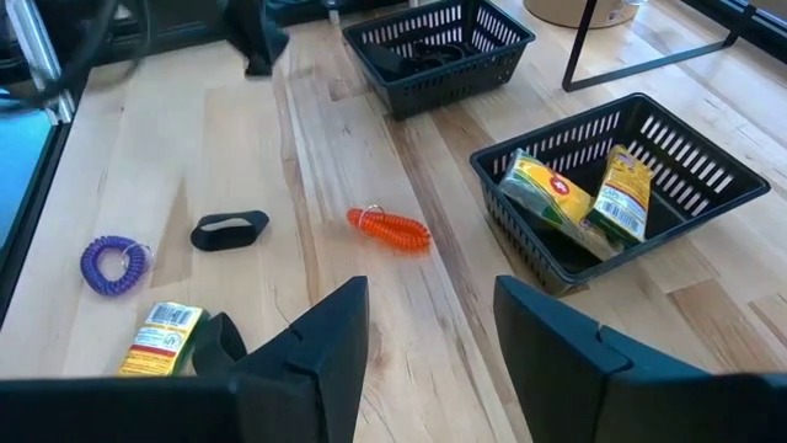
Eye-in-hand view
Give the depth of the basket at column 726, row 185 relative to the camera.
around 26.6 cm
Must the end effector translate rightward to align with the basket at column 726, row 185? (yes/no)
yes
